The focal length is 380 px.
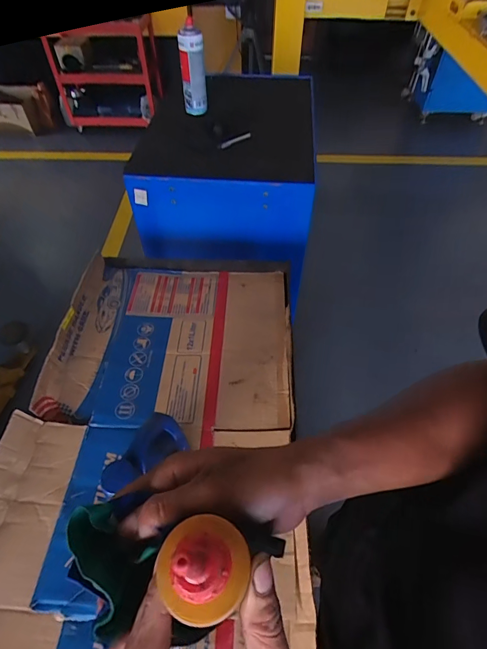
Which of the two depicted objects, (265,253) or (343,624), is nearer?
(343,624)

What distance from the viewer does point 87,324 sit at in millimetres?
802

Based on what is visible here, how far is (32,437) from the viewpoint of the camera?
632 mm

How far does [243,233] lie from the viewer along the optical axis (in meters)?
1.017

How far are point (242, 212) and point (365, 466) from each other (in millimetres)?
779

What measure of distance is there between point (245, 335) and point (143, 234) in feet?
1.606

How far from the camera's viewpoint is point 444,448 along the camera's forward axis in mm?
320

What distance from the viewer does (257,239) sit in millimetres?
1028

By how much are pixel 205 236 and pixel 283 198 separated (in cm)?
25.1

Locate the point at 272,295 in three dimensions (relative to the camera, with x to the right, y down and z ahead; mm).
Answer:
(65, -66, 854)

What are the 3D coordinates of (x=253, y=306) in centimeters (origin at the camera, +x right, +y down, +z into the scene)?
(2.3, -4.2, 84.3)

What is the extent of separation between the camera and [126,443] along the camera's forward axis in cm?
65.5

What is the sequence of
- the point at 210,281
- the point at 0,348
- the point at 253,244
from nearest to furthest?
the point at 210,281, the point at 253,244, the point at 0,348

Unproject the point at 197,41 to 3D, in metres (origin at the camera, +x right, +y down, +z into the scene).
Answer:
(-0.120, -0.732, 0.968)

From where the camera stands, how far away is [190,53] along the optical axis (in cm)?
99.2

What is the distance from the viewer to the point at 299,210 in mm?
936

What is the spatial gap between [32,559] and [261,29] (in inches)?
108.28

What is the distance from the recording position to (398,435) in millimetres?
318

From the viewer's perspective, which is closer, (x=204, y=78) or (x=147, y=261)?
(x=147, y=261)

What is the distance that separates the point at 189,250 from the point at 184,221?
0.364 feet

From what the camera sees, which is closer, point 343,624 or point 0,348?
point 343,624

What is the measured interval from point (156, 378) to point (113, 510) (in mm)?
488

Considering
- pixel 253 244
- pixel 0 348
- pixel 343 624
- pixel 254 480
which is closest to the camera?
pixel 254 480
